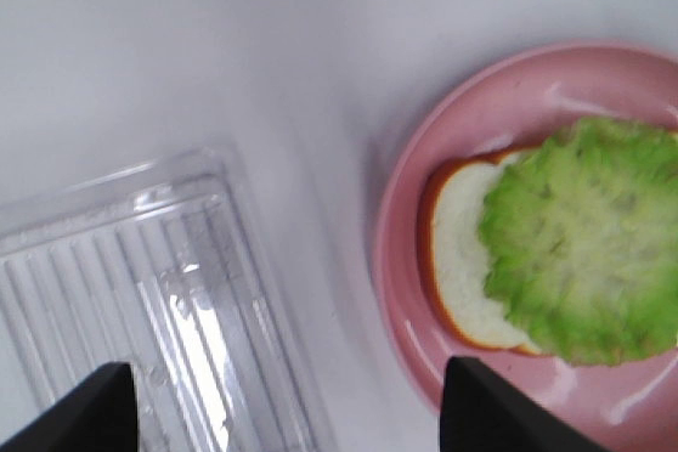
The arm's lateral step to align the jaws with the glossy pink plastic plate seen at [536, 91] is 4.9 inches to the right.
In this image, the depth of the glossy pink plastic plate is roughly 11.5 inches.
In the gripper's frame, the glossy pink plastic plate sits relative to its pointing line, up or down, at 1.5 inches up.
